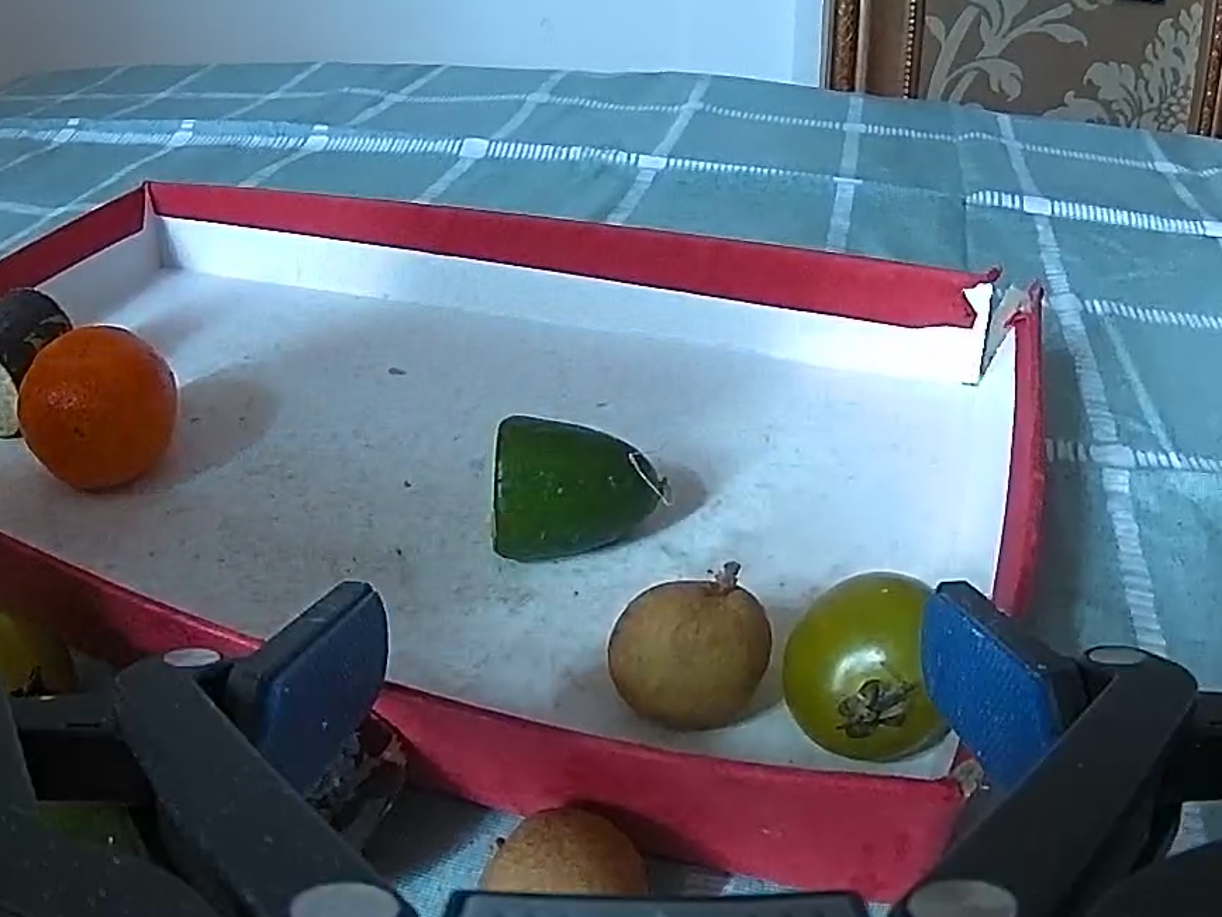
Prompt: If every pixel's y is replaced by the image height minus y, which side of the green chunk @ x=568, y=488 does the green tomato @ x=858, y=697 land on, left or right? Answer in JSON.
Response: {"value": "right"}

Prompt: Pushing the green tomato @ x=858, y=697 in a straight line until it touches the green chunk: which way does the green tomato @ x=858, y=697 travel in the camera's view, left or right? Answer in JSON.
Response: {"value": "left"}

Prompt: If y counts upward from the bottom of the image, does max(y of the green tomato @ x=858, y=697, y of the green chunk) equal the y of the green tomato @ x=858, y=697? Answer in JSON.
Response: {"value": "no"}

